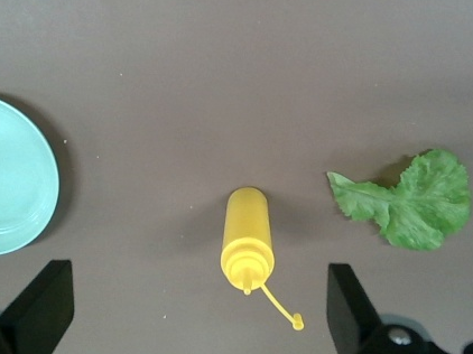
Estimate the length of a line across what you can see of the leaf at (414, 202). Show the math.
Physical span ≈ 13.9 cm
Opposite edges: (350, 217), (468, 191)
Apparent span = sqrt((468 - 350)^2 + (217 - 191)^2) = 121 px
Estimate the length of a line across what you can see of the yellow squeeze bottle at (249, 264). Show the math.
Physical span ≈ 4.5 cm
Opposite edges: (224, 272), (273, 258)
Apparent span = sqrt((273 - 224)^2 + (272 - 258)^2) = 51 px
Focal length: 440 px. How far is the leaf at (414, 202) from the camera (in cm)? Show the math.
Distance from the camera = focal length * physical span / apparent span = 440 * 13.9 / 121 = 50.5 cm
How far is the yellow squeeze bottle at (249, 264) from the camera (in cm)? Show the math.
Distance from the camera = focal length * physical span / apparent span = 440 * 4.5 / 51 = 38.8 cm
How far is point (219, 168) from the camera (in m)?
0.510
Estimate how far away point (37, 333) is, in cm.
12.2
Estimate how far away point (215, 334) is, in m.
0.556
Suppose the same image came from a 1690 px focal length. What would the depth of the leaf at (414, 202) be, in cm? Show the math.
Distance from the camera = focal length * physical span / apparent span = 1690 * 13.9 / 121 = 194.1 cm
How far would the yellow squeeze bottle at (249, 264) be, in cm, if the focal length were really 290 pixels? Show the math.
Distance from the camera = focal length * physical span / apparent span = 290 * 4.5 / 51 = 25.6 cm
